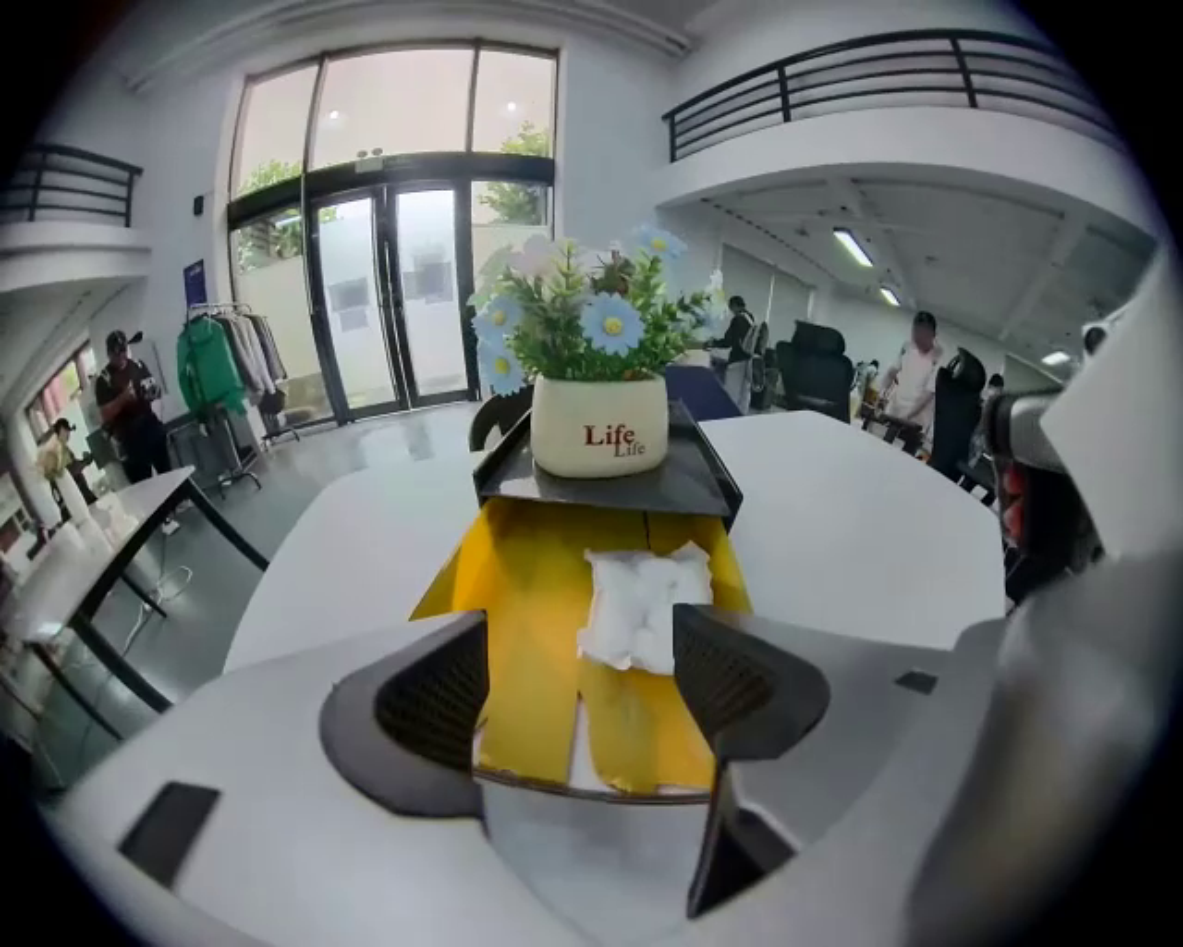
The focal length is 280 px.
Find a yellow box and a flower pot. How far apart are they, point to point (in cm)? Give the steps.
Yellow box: at (522, 639), depth ≈ 17.0 cm
Flower pot: at (596, 426), depth ≈ 20.2 cm
Difference across the image ≈ 15.6 cm
Depth difference = 20.2 − 17.0 = 3.2 cm
Total distance = √(difference across the image² + depth difference²) = √(15.6² + 3.2²) = 15.9 cm
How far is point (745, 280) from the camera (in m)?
3.534
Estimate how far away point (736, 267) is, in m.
3.346
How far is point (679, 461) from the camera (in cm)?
25.1
